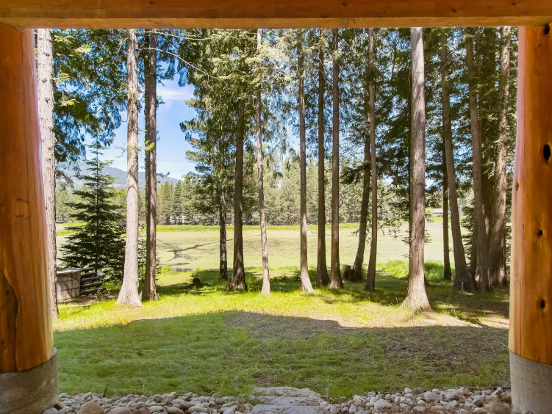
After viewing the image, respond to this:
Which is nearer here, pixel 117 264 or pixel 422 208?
pixel 422 208

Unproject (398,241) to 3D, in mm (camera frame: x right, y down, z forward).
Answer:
(11087, 3151, 32831)

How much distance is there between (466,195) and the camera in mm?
14497

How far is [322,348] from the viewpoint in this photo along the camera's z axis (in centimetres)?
508

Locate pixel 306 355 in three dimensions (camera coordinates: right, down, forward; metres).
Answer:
(0.39, 1.93, 4.74)

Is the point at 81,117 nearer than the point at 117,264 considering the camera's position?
Yes

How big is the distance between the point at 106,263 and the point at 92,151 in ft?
13.5

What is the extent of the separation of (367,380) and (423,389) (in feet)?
1.82

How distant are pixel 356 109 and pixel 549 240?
1170cm

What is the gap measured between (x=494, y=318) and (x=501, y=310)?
981 mm

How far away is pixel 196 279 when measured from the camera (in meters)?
13.7

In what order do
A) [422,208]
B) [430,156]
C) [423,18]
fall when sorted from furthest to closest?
[430,156], [422,208], [423,18]

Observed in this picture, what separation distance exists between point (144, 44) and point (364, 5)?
1045 centimetres

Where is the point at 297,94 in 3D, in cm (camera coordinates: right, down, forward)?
(72, -379, 1217)

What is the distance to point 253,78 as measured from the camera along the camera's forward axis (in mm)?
10468

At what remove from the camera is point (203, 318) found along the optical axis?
722 cm

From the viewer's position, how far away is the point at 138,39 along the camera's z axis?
1072cm

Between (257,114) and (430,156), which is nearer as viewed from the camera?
(257,114)

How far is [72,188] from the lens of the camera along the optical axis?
1249 cm

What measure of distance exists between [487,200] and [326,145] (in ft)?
20.1

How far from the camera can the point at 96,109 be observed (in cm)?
1144

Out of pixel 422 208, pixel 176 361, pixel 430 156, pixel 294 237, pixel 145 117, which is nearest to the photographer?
pixel 176 361

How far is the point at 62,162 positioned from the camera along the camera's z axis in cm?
1184
